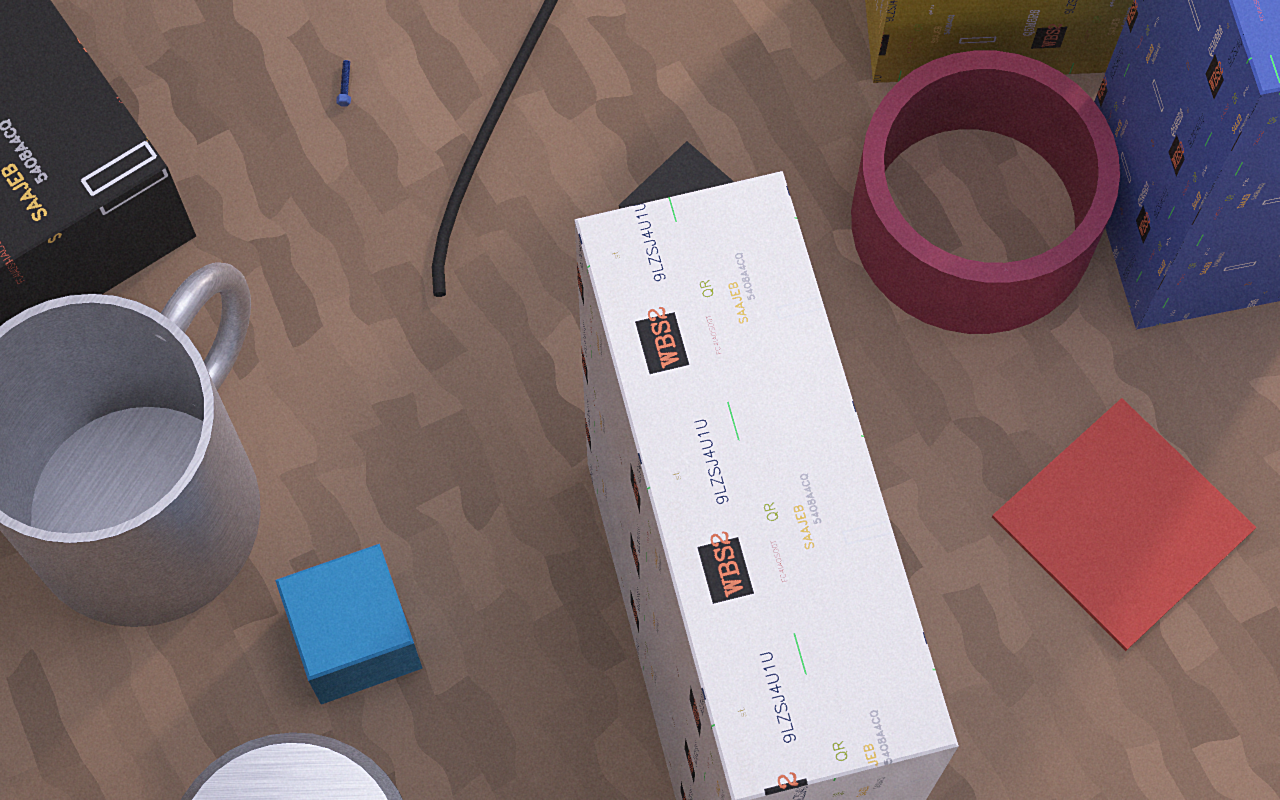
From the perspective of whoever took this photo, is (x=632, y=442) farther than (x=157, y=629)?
No

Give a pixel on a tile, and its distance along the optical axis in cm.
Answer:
(1123,523), 85.0 cm

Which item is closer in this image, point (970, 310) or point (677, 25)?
point (970, 310)

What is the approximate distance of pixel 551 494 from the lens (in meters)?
0.856

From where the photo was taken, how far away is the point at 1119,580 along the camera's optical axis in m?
0.842

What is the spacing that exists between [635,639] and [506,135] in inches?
8.04

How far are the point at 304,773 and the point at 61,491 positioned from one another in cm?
19.3

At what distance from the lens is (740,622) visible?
621 millimetres

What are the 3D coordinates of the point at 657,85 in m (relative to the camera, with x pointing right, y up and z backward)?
(0.007, 0.120, -0.912)

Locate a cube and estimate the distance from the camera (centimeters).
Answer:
(348, 624), 80.1 centimeters

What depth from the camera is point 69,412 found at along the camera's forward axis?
0.843 metres

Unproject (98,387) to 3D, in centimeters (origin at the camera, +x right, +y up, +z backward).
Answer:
(-18.9, 0.4, -83.8)

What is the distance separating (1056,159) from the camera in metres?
0.894

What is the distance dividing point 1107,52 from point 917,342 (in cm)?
13.4

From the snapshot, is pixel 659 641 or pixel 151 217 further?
pixel 151 217

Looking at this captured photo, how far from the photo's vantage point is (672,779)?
0.810 meters

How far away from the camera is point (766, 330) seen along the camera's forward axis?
649 mm

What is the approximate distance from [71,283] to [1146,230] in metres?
0.383

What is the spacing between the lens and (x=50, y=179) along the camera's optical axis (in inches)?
32.72
